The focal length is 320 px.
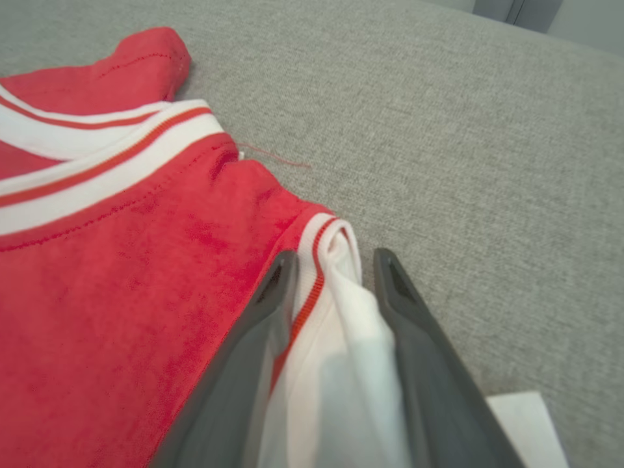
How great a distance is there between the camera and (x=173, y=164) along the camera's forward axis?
114mm

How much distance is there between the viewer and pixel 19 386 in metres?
0.09

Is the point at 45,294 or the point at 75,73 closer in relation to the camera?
the point at 45,294

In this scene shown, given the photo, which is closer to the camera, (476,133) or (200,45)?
(476,133)

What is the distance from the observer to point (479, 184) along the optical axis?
0.11 metres

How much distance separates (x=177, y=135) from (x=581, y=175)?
0.488 feet

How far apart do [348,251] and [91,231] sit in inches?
3.36

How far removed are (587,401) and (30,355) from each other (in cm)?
15.6

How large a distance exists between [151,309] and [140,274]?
1.2 centimetres

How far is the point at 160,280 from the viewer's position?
10.0cm

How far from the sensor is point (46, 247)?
0.11 m

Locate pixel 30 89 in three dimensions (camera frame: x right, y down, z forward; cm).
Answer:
(-12.8, -6.6, 14.2)

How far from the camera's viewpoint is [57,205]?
0.11 metres

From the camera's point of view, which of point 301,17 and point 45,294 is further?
point 301,17

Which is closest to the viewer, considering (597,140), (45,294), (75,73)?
(45,294)

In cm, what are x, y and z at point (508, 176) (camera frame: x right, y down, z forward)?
(7.0, -2.0, 11.1)

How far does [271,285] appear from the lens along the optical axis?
91 mm

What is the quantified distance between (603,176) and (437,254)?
0.07 metres

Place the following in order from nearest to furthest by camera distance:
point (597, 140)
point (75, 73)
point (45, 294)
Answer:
point (45, 294)
point (597, 140)
point (75, 73)

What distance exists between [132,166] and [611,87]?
0.679 feet

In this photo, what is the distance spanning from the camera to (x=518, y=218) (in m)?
0.10

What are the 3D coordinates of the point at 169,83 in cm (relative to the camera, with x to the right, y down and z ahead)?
(-6.0, -6.3, 13.5)

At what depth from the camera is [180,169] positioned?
11.3 centimetres
